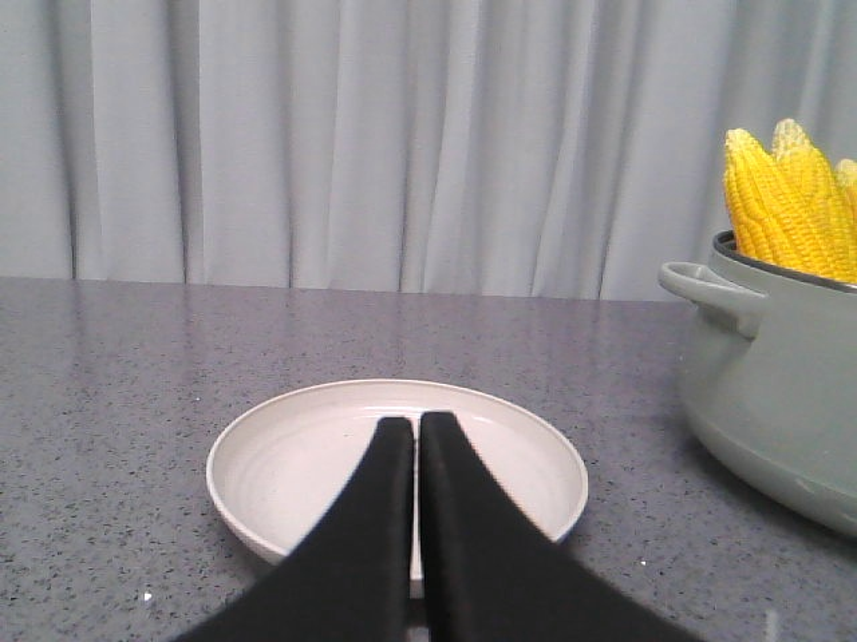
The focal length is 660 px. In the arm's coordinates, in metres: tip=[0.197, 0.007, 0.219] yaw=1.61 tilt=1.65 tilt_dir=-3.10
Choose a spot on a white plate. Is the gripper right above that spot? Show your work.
White plate: pixel (283, 462)
Where the gripper would land: below the image
Gap right in the image ≈ -0.061 m
Gap up in the image ≈ 0.227 m
Image right, in the arm's axes = (cos(yaw), sin(yaw)) = (cos(1.61), sin(1.61)) = (-0.039, 0.999)
Image up, in the arm's axes = (-sin(yaw), cos(yaw)) = (-0.999, -0.039)
Move = gap right · image right + gap up · image up = -0.061 · (-0.039, 0.999) + 0.227 · (-0.999, -0.039) = (-0.224, -0.070) m
Goal = tip + move = (0.197, 0.007) + (-0.224, -0.070) = (-0.027, -0.063) m
Length of the move = √((-0.224)² + (-0.070)²) = 0.235 m
Lined up (within 0.02 m)? 0.235 ≥ 0.02, so no
